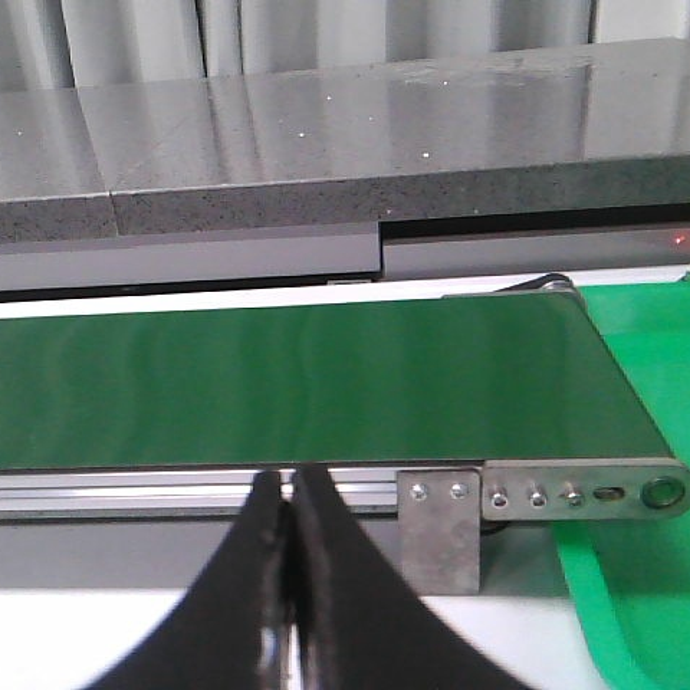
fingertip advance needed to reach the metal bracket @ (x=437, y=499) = 15.2 cm
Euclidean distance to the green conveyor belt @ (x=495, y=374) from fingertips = 24.7 cm
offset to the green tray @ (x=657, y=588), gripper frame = right by 15.6 cm, down by 14.1 cm, forward by 15.1 cm
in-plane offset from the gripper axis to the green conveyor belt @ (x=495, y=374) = right by 9.7 cm, down by 7.0 cm
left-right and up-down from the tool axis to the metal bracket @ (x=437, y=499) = right by 5.9 cm, down by 9.8 cm
